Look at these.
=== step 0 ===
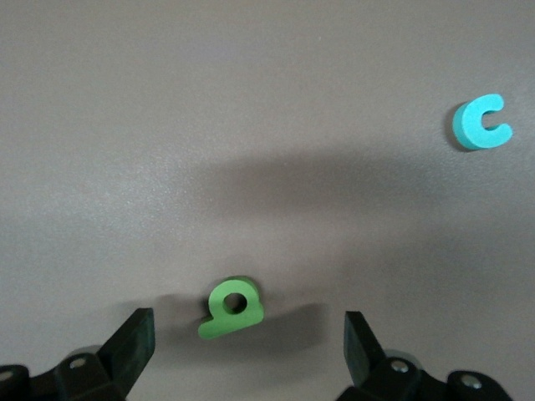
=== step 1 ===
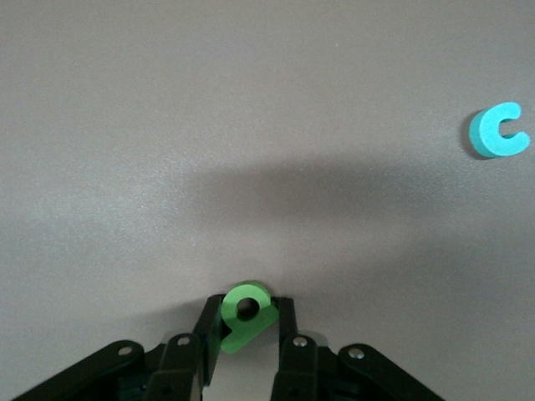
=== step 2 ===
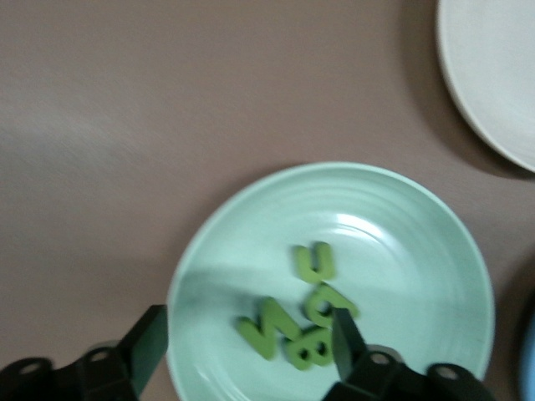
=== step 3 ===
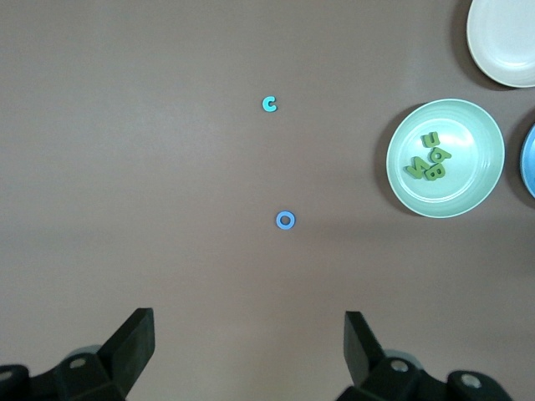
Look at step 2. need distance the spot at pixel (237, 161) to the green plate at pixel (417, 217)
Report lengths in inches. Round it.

5 in.

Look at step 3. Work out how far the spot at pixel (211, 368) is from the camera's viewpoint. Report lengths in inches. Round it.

25 in.

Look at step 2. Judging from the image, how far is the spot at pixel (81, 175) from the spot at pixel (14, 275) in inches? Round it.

3 in.

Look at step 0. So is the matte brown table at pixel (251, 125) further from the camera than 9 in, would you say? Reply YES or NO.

NO.

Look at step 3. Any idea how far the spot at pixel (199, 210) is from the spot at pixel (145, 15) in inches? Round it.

13 in.

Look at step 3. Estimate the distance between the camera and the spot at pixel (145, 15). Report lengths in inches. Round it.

21 in.

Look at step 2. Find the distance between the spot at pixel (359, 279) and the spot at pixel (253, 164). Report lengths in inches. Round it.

4 in.

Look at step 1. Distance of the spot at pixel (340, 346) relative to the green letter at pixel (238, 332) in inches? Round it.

2 in.

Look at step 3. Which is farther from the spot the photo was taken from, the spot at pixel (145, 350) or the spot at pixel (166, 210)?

The spot at pixel (166, 210).

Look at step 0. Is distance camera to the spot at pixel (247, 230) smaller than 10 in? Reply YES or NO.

YES.

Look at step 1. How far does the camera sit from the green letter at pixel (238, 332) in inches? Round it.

6 in.

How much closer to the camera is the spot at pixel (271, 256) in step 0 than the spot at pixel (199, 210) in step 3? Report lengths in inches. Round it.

17 in.

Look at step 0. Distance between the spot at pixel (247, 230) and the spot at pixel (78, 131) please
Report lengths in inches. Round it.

4 in.

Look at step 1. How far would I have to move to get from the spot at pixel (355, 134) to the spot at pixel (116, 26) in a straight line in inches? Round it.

5 in.

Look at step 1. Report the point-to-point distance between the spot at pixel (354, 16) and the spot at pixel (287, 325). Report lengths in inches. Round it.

6 in.

